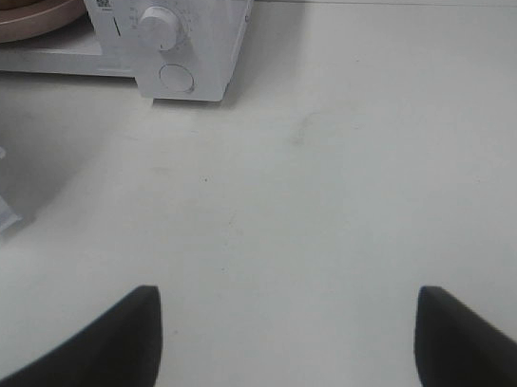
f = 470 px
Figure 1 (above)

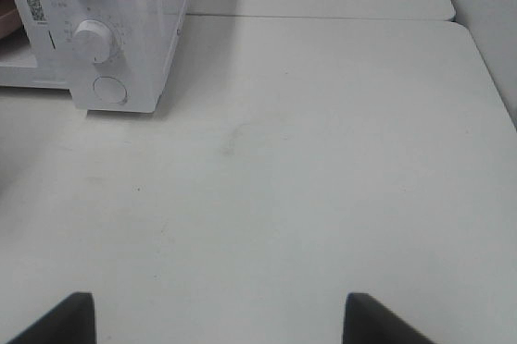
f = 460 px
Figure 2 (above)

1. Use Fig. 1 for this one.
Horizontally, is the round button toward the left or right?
left
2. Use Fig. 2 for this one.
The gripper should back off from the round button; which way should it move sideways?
right
